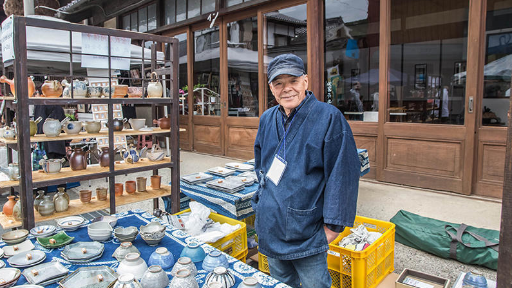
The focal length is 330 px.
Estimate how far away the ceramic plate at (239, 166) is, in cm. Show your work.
Edge pixels: (225, 166), (254, 168)
Real span: about 35.2 cm
Apparent span = sqrt((254 - 225)^2 + (168 - 166)^2) = 29 px
Distance = focal length * real span / apparent span = 330 * 35.2 / 29 = 400.6 cm
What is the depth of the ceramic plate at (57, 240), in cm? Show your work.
Edge pixels: (40, 245), (72, 236)
Real span: about 19.9 cm
Apparent span = sqrt((72 - 40)^2 + (245 - 236)^2) = 33 px
Distance = focal length * real span / apparent span = 330 * 19.9 / 33 = 199.0 cm
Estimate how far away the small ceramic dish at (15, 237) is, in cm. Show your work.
Edge pixels: (1, 238), (28, 233)
Real span: about 16.6 cm
Apparent span = sqrt((28 - 1)^2 + (238 - 233)^2) = 27 px
Distance = focal length * real span / apparent span = 330 * 16.6 / 27 = 202.9 cm
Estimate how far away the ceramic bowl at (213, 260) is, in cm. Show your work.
Edge pixels: (201, 265), (229, 265)
Real span: about 13.7 cm
Apparent span = 229 - 201 = 28 px
Distance = focal length * real span / apparent span = 330 * 13.7 / 28 = 161.5 cm
